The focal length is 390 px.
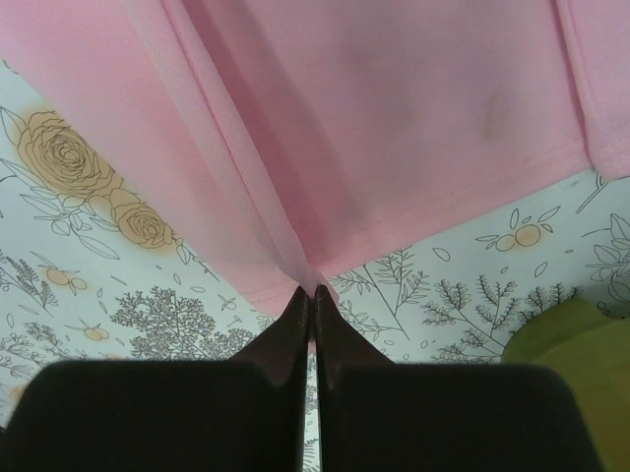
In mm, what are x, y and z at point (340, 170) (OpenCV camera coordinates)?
(10, -28, 157)

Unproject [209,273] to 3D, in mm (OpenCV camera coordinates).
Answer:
(-55, 17, 199)

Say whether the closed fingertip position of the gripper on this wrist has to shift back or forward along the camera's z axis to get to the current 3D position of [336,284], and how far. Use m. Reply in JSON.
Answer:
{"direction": "forward", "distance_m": 0.050}

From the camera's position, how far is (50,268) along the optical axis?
0.20 metres

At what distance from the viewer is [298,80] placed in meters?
0.14

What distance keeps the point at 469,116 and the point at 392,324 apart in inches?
4.71

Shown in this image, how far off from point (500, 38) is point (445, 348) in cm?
16.7

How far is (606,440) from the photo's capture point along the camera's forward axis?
0.15 metres

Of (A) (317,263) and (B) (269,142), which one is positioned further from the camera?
(A) (317,263)

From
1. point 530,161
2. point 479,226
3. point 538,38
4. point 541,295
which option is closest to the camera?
point 538,38

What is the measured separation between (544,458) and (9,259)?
0.24 metres

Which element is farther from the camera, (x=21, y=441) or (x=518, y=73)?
(x=518, y=73)

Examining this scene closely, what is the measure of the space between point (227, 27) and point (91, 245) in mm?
127

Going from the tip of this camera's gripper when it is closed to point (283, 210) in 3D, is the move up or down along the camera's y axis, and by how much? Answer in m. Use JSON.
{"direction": "up", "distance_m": 0.031}

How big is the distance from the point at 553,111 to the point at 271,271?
0.13 metres

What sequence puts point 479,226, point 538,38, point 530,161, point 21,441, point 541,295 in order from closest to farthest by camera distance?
point 21,441 < point 538,38 < point 530,161 < point 479,226 < point 541,295

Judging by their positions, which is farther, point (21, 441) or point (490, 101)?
point (490, 101)

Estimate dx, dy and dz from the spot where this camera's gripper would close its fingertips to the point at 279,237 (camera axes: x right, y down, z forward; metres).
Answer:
(-0.013, -0.020, 0.007)

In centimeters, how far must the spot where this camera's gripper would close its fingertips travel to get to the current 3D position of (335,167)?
5.0

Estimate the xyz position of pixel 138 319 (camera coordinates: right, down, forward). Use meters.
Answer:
(-0.103, 0.046, 0.223)

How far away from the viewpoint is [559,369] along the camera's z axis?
0.18 meters

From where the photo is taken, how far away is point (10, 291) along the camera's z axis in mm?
212

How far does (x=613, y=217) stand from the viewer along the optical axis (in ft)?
0.56

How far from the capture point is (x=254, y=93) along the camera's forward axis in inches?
5.43

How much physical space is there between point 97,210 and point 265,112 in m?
0.10

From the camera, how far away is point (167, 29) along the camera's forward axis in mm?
121

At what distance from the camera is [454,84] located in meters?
0.14
